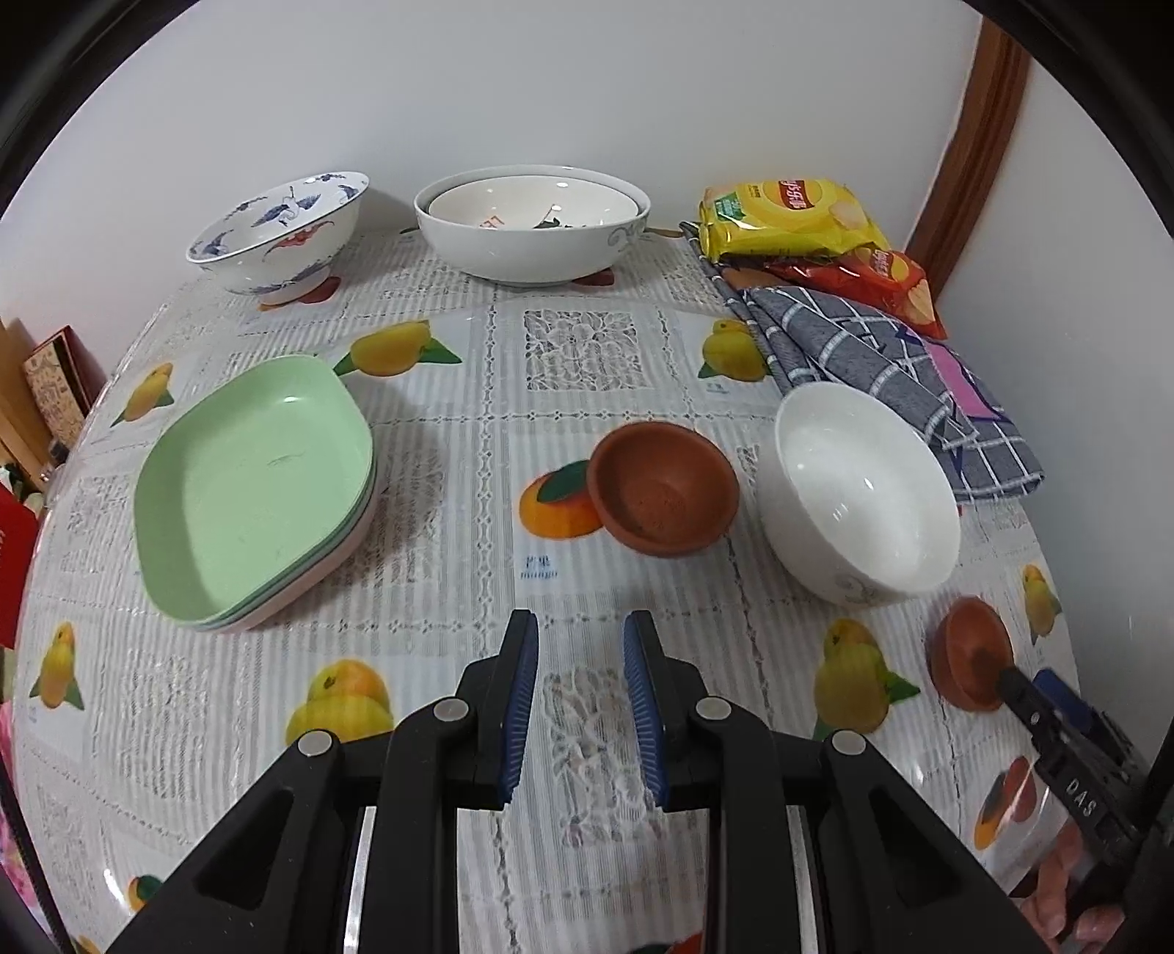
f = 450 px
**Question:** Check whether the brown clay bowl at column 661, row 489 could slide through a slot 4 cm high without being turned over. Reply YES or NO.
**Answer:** YES

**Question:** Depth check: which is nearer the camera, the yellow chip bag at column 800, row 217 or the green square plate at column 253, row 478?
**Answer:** the green square plate

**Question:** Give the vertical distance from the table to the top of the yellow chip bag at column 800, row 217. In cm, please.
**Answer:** 11.3 cm

